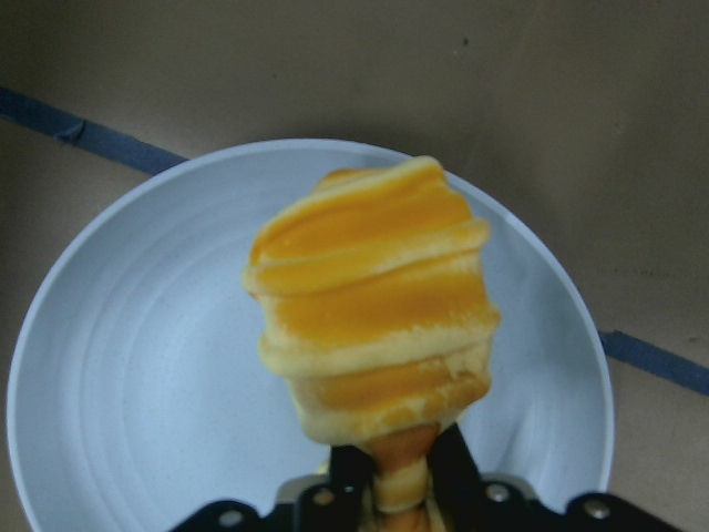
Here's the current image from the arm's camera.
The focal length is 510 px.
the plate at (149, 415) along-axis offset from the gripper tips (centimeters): 2.8
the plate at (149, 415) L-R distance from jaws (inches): 3.5 to the left
